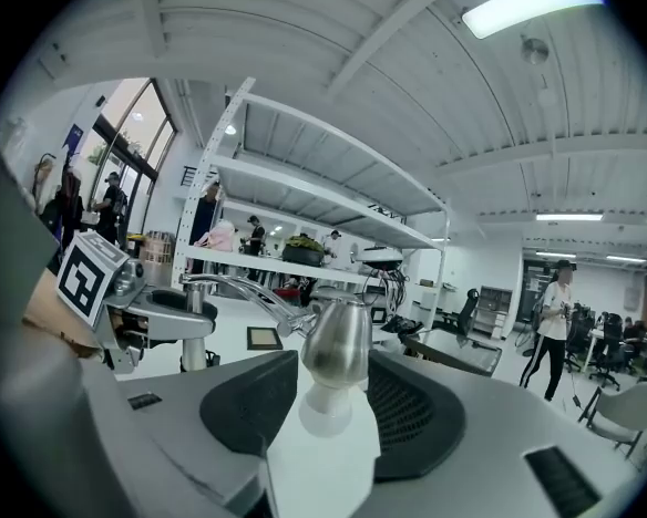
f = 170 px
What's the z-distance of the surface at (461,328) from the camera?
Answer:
Looks like 1.85 m.
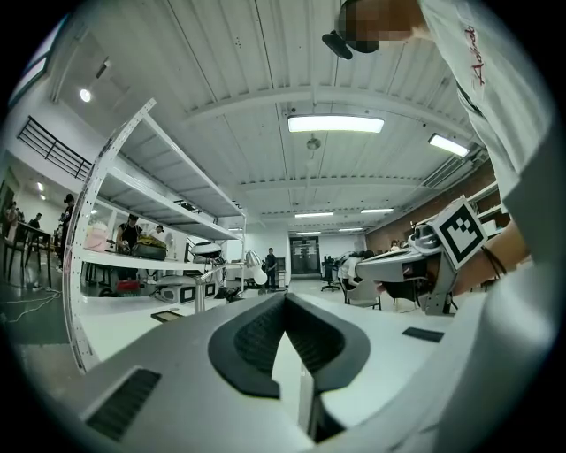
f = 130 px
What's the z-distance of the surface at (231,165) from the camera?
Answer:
Looks like 2.41 m.
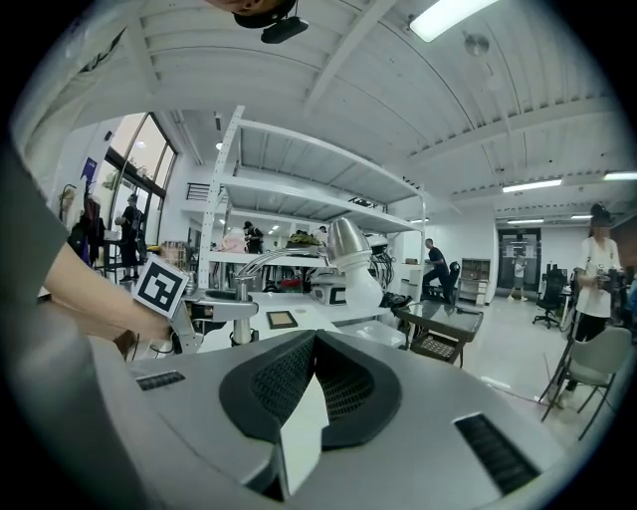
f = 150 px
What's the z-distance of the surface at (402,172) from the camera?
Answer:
Looks like 2.21 m.
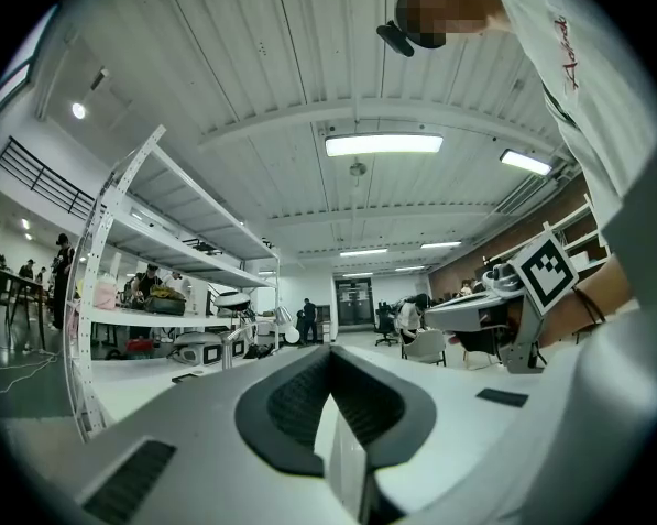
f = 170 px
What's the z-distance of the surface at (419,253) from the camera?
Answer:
Looks like 4.69 m.
